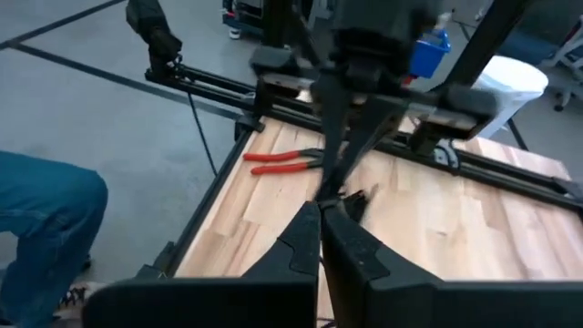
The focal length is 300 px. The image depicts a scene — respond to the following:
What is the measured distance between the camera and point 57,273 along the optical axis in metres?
0.718

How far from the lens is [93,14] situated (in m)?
2.346

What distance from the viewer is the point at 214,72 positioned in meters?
2.107

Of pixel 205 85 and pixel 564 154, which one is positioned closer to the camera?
pixel 205 85

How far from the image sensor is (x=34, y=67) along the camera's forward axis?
5.845ft

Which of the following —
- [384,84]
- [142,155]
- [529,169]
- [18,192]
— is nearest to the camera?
[384,84]

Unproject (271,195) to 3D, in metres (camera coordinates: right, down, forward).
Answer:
(-0.036, 0.052, 0.514)

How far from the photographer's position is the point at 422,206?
56.3 cm

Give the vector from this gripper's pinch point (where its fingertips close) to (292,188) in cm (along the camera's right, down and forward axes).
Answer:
(-1.1, 2.2, 42.4)

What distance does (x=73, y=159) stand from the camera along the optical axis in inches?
54.54

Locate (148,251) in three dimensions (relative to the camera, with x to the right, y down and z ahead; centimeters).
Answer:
(-57.4, 34.2, 116.2)

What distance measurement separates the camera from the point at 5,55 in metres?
1.811

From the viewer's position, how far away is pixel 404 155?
25.33 inches

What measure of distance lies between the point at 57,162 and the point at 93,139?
3.190 ft

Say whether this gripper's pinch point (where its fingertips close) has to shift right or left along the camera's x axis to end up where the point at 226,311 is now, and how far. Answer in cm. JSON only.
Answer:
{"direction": "left", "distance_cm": 1.9}

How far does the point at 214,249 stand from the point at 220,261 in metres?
0.022

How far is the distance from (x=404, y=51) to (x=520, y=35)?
294.2 cm

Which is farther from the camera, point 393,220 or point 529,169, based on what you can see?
point 529,169

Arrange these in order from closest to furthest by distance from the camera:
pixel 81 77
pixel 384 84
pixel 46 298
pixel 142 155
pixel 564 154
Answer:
1. pixel 384 84
2. pixel 46 298
3. pixel 142 155
4. pixel 81 77
5. pixel 564 154

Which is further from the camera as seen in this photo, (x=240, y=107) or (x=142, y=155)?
(x=142, y=155)

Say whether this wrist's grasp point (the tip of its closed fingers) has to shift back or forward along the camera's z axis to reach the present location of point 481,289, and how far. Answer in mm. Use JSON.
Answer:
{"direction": "back", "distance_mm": 74}

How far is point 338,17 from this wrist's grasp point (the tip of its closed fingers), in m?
0.124

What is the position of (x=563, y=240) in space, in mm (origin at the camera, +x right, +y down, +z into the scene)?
(528, 147, 570)

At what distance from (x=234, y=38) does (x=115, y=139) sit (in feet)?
4.704

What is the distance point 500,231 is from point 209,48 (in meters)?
2.295

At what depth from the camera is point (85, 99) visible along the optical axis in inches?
65.95

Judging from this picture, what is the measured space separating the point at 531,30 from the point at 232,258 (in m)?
2.979
